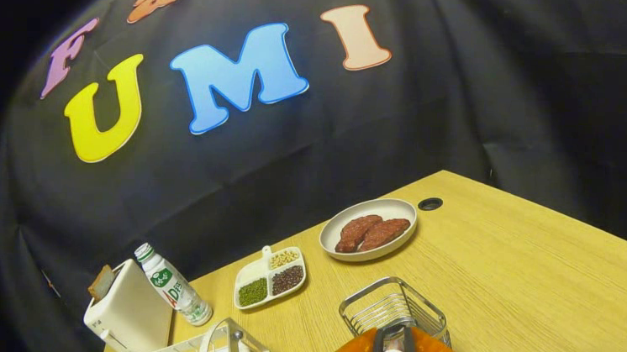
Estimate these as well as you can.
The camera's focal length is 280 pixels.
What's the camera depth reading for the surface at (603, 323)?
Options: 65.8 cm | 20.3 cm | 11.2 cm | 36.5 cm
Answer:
11.2 cm
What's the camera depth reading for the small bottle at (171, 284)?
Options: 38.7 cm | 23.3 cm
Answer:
38.7 cm
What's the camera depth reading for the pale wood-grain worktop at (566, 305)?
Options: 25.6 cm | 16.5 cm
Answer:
16.5 cm
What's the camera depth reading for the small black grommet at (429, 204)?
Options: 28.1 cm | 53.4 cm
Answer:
53.4 cm
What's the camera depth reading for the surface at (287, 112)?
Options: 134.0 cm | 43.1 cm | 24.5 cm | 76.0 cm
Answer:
76.0 cm
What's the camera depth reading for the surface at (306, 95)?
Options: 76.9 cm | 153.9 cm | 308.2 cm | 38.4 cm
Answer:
76.9 cm
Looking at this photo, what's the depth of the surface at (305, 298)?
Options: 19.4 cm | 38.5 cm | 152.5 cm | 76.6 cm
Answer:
38.5 cm
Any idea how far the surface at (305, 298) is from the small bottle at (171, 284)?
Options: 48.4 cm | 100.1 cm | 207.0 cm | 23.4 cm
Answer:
23.4 cm
